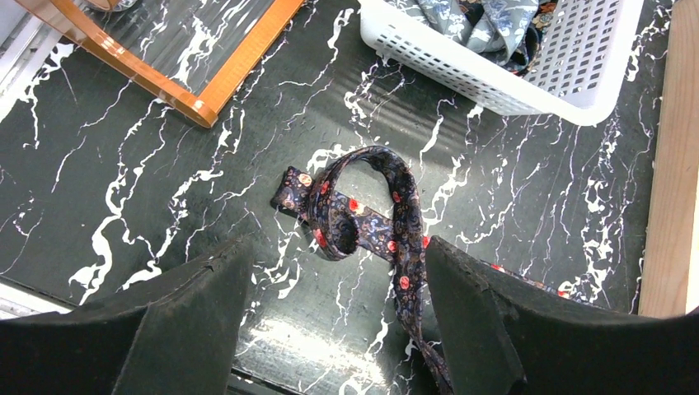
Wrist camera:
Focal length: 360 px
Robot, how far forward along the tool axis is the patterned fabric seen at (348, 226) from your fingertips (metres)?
0.123
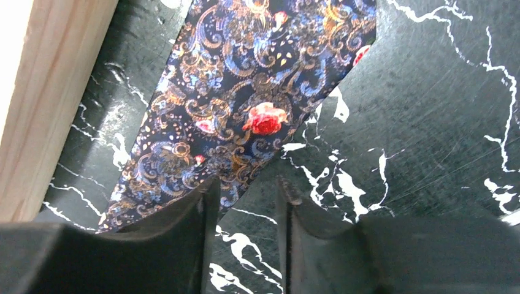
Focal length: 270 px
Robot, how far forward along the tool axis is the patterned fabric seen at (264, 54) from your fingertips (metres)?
0.034
